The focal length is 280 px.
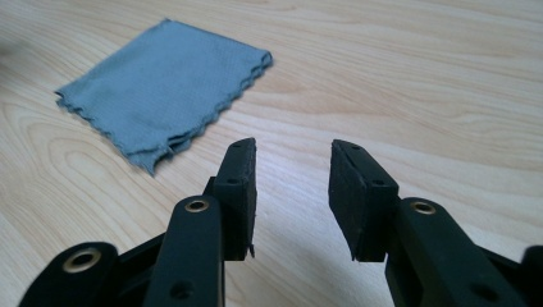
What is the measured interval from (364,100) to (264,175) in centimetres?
8.6

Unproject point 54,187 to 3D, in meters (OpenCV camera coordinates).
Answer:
(-0.131, 0.021, 0.168)

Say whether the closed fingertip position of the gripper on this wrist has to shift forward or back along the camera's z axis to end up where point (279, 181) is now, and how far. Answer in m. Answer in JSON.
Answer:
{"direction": "forward", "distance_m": 0.042}

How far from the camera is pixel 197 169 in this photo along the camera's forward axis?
16.5 centimetres

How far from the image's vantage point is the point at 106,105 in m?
0.203

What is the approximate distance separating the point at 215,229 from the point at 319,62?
0.182 metres

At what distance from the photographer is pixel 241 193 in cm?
7.4

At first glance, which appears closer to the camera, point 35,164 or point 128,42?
point 35,164

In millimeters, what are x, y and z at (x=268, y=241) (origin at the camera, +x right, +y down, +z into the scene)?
(-1, 43, 135)

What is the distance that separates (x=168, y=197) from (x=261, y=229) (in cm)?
5.7

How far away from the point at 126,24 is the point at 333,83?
22.5 cm

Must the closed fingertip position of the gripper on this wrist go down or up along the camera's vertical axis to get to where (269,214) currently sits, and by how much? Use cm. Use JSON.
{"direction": "down", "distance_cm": 2.5}

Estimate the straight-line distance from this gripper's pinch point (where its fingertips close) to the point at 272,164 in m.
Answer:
0.050

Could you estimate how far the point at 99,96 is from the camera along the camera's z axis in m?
0.209

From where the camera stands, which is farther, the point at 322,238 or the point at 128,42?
the point at 128,42

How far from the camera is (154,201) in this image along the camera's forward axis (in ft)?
0.508

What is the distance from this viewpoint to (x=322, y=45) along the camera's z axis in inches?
8.93

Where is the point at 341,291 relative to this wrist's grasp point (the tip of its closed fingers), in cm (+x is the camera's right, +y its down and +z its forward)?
(2.1, 5.3, 0.6)

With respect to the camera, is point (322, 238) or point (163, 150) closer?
point (322, 238)

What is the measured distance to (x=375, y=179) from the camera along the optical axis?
0.241ft

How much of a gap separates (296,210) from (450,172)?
0.277ft

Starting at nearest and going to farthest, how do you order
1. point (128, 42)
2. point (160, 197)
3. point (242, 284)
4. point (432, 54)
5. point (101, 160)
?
point (242, 284)
point (160, 197)
point (101, 160)
point (432, 54)
point (128, 42)

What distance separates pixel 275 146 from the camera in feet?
0.553

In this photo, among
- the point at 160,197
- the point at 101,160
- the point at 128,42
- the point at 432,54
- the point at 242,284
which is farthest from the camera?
the point at 128,42

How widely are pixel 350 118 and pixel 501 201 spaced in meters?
0.088

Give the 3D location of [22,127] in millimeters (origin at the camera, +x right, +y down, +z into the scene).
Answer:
(-183, -19, 204)

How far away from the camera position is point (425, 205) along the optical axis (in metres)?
0.070
